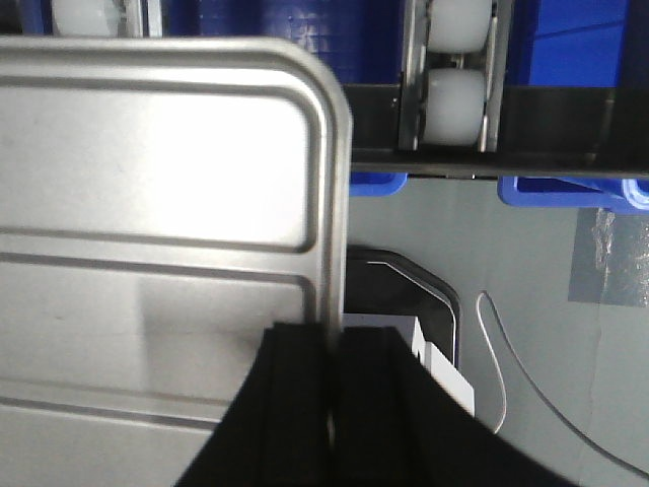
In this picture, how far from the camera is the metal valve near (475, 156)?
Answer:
Not in view
Tell me the distance from the camera to the tray near (153, 172).
Answer:
About 14.1 cm
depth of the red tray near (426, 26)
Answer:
No red tray in this image
